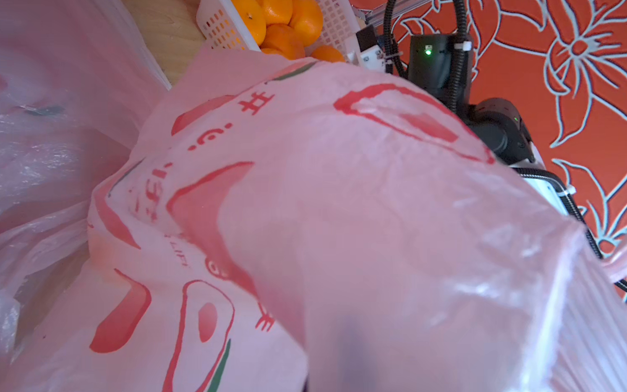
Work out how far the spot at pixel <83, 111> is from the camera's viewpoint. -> About 26.1 cm.
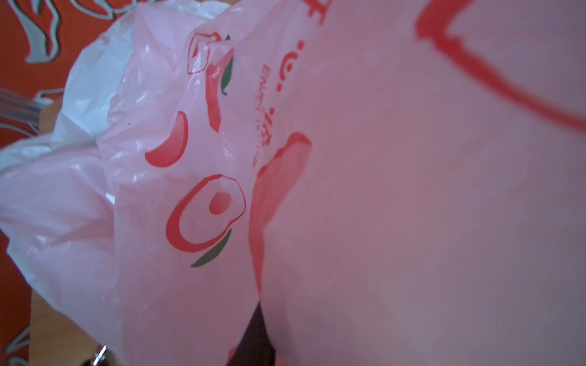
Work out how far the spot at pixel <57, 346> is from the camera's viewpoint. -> About 28.8 cm.
